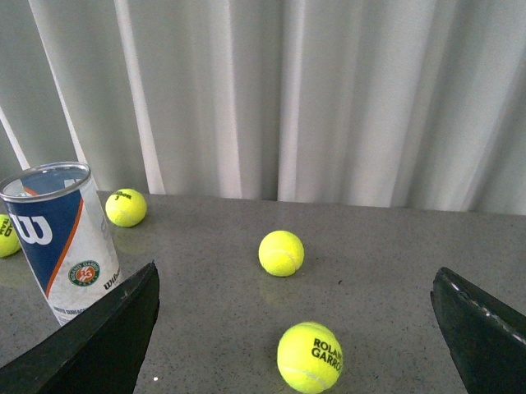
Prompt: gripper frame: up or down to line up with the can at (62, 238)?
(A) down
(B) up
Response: (A)

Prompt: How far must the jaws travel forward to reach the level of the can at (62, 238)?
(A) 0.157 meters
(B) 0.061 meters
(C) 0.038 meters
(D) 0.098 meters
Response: (A)

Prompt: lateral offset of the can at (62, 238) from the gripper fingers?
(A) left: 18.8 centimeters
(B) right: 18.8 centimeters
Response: (A)

